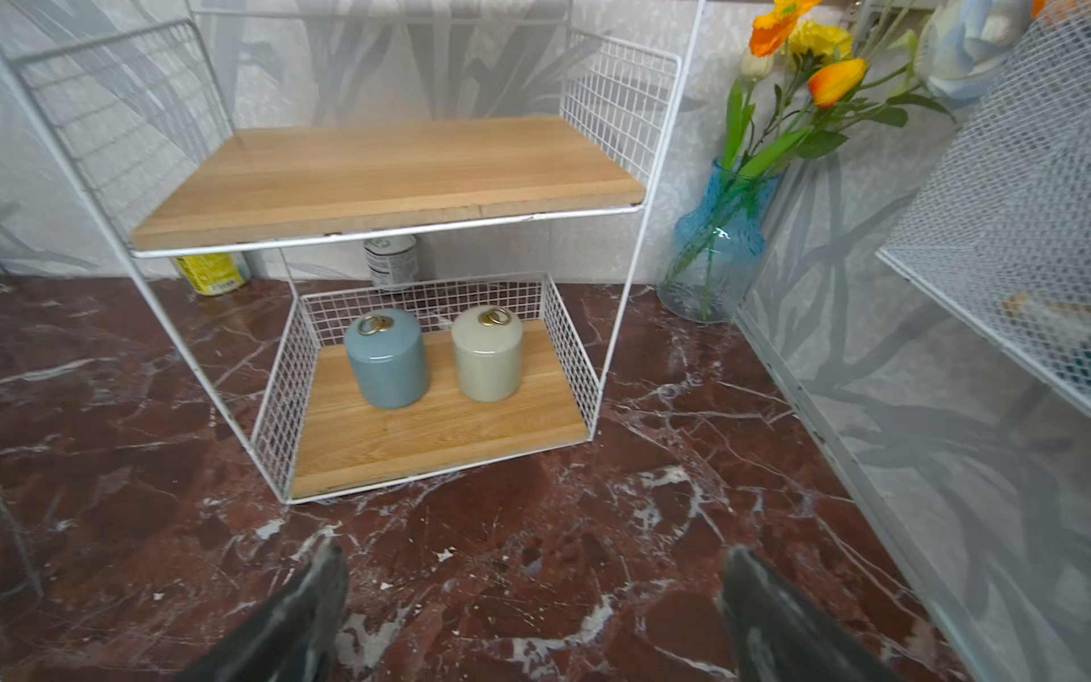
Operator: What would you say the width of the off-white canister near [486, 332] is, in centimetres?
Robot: ~6.8 centimetres
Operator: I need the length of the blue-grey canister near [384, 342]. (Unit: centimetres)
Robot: ~9.8 centimetres
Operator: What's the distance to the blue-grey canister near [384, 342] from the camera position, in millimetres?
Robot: ~372 millimetres
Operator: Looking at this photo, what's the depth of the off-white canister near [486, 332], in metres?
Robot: ~0.387 metres
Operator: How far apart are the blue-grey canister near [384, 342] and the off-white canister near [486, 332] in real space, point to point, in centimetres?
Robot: ~9.9 centimetres
